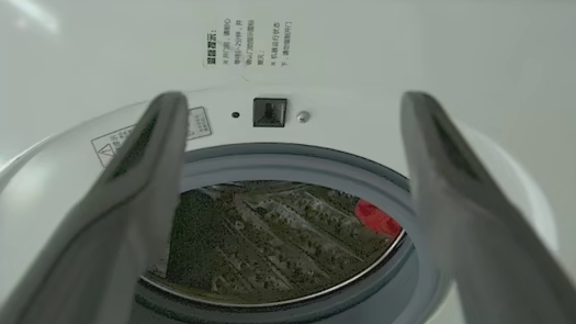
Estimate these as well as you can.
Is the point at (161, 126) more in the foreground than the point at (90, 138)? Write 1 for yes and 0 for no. 1
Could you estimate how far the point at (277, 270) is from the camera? Roughly 27.6 inches.
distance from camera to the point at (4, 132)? Roughly 13.2 inches.
